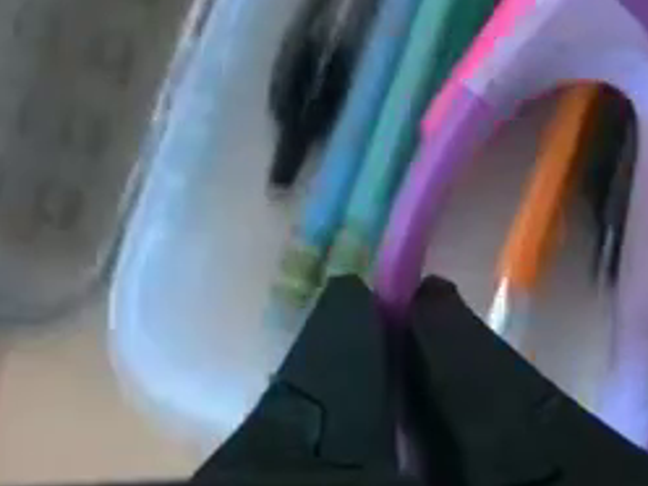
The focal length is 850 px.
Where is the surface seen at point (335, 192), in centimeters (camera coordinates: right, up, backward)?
(0.2, 1.0, -15.7)

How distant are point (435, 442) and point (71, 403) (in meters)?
0.113

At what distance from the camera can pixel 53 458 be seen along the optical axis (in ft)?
0.570

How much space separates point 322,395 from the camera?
0.243ft

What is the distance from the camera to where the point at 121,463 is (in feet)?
0.559

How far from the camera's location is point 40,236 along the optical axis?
174 millimetres

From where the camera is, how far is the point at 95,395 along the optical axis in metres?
0.174

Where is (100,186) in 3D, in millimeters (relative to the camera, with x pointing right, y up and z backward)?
(-46, 12, -174)

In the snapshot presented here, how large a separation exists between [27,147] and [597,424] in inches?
5.66

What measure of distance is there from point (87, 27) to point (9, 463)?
93 mm

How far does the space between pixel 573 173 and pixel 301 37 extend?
5.7cm

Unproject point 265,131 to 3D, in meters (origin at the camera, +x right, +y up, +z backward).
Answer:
(-0.011, 0.021, -0.161)

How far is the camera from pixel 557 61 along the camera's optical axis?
9.5cm

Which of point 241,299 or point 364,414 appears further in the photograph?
point 241,299

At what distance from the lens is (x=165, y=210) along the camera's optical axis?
0.140m

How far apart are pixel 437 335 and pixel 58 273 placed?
108 mm

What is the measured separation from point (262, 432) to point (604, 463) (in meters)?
0.026

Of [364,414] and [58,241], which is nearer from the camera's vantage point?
[364,414]

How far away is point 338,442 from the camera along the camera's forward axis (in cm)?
6.7

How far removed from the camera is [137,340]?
13.4 centimetres
